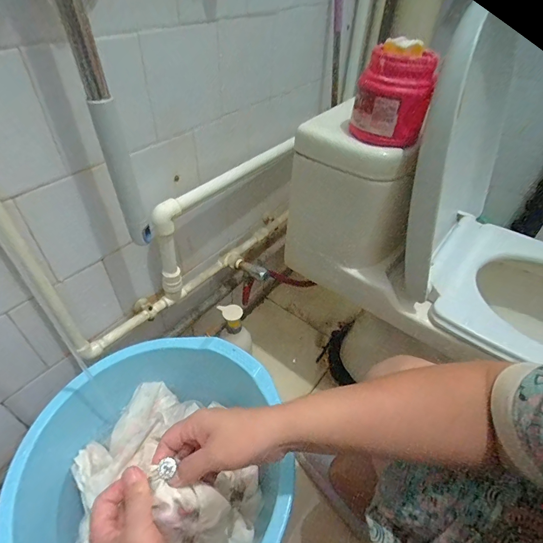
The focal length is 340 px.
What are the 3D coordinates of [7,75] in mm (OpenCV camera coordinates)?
(-286, -212, 373)

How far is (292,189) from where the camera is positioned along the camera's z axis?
0.61m

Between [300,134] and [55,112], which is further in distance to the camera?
[300,134]

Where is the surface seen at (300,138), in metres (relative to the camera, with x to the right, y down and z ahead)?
(0.045, -0.211, 0.545)

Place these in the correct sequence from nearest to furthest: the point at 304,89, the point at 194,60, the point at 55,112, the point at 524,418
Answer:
the point at 524,418
the point at 55,112
the point at 194,60
the point at 304,89

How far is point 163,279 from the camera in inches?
26.47

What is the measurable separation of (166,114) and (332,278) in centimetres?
40.2

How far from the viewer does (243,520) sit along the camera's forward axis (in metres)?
0.47

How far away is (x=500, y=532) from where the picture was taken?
322mm

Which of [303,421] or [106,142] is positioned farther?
[106,142]

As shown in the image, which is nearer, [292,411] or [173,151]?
[292,411]

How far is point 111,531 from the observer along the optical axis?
11.10 inches

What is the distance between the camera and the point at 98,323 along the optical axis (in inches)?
25.03

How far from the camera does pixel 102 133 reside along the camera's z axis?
1.383 ft

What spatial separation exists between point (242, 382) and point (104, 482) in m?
0.22

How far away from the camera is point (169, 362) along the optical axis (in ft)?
1.88

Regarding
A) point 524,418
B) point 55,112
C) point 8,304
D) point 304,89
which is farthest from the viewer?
point 304,89

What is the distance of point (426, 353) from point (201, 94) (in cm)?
59.9

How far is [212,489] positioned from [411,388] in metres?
0.21

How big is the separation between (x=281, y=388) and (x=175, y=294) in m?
0.44

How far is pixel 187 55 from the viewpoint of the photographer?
54.2cm

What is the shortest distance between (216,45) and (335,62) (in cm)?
37.2

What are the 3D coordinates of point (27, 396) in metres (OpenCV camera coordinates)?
(-0.414, 0.212, 0.585)
